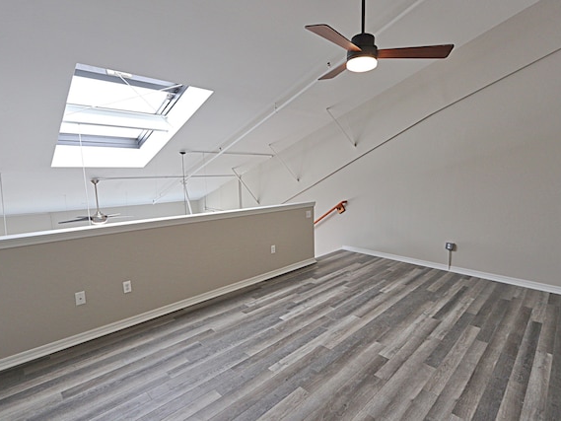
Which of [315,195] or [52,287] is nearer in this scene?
[52,287]

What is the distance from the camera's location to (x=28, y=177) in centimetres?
464

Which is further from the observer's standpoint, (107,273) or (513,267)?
(513,267)

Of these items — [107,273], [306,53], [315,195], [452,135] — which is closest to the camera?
[107,273]

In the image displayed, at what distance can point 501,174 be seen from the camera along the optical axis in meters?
3.63

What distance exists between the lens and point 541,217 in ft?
11.1

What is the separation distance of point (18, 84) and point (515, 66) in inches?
214

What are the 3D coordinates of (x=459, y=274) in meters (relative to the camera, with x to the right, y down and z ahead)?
(2.59, 0.92, 3.99)

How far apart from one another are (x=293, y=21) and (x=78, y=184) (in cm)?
524

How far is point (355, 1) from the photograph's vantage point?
264 cm

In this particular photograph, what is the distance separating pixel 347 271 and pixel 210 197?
6128 mm

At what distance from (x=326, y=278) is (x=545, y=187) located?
2903 mm

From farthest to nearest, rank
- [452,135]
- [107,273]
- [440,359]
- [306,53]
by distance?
[452,135] > [306,53] > [107,273] > [440,359]

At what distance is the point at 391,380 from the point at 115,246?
2.61 metres

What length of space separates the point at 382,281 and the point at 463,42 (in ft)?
11.1

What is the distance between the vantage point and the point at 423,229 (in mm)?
4411

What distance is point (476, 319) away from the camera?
2.76 meters

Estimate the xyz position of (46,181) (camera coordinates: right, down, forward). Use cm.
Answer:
(-411, -50, 507)

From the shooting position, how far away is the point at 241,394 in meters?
1.89

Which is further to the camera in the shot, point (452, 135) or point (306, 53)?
point (452, 135)

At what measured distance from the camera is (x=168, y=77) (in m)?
3.19

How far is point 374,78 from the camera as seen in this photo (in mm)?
4147

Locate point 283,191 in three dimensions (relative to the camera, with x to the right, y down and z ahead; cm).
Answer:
(8, -45, 676)
